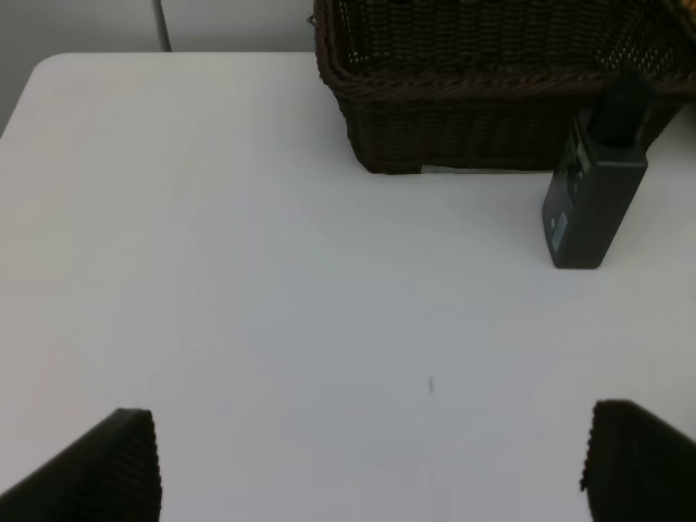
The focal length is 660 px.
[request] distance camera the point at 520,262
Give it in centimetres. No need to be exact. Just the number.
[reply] 48
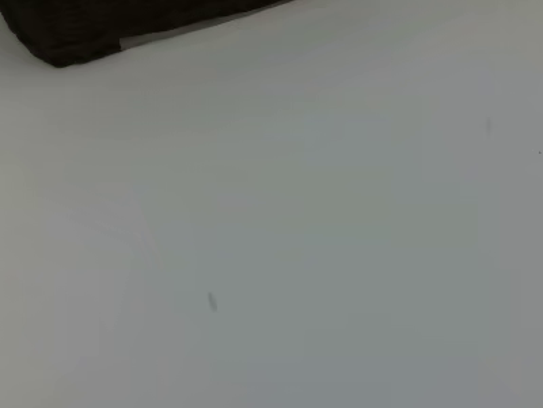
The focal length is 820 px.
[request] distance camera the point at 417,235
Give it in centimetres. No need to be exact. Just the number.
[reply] 44
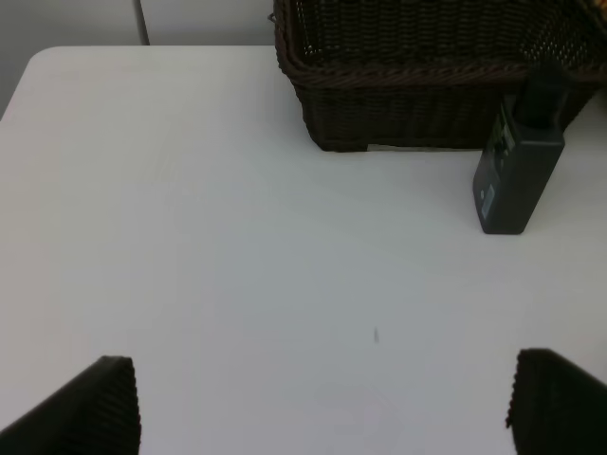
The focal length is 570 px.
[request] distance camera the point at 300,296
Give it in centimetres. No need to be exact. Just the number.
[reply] 44
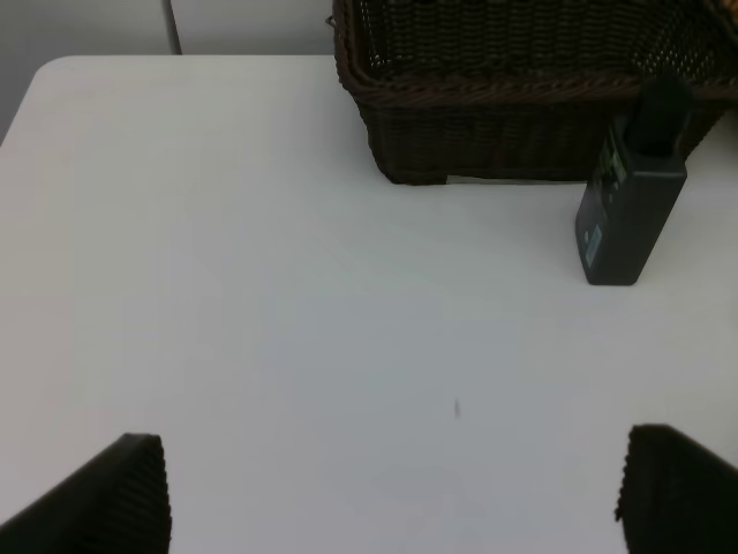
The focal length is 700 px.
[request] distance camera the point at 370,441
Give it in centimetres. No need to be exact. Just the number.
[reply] 40
